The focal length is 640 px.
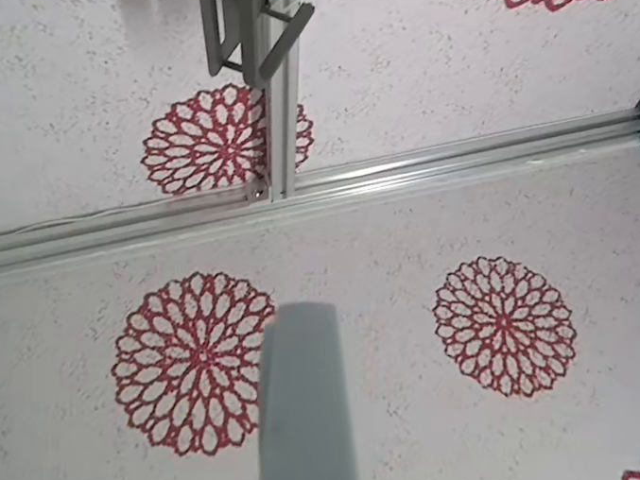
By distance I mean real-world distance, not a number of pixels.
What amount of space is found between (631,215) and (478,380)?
12.69 inches

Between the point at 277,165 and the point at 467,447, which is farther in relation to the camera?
the point at 277,165

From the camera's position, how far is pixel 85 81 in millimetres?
628

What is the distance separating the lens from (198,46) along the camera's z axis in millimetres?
627

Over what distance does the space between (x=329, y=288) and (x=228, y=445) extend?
213 millimetres

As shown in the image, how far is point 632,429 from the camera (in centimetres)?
73.2

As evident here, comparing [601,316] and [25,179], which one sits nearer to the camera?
[25,179]

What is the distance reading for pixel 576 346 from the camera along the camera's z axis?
0.775 metres

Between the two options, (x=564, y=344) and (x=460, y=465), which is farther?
(x=564, y=344)

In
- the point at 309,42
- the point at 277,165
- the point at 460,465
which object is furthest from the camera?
the point at 277,165

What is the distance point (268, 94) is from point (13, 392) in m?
0.427

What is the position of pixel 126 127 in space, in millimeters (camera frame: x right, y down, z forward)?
(-217, -119, 695)

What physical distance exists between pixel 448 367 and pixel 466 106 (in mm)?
308

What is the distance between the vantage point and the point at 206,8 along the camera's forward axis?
0.465 meters

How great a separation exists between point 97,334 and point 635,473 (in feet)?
2.046

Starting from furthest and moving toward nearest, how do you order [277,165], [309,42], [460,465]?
[277,165], [460,465], [309,42]

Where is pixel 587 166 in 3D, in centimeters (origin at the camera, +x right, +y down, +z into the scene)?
(37.6, -9.9, 90.6)

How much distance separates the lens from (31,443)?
0.696 m

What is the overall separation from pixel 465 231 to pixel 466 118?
14.0 centimetres

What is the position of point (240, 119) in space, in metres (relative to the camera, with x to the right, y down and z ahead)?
(-0.095, -0.132, 0.727)

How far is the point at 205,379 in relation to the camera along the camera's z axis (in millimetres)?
740

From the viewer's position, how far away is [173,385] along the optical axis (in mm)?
735

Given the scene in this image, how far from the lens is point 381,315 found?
2.576ft
